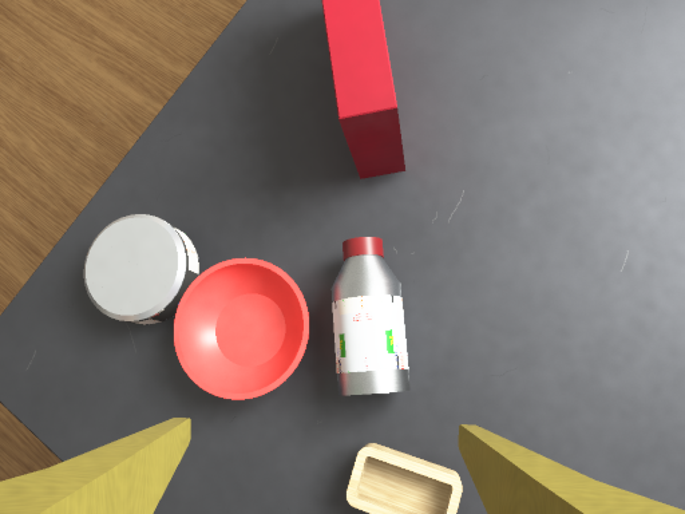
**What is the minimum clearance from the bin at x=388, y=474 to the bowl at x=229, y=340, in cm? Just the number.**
7.1

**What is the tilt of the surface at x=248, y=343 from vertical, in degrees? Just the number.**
90

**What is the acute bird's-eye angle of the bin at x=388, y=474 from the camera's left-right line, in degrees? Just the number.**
17

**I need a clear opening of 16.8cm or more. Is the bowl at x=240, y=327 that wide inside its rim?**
no

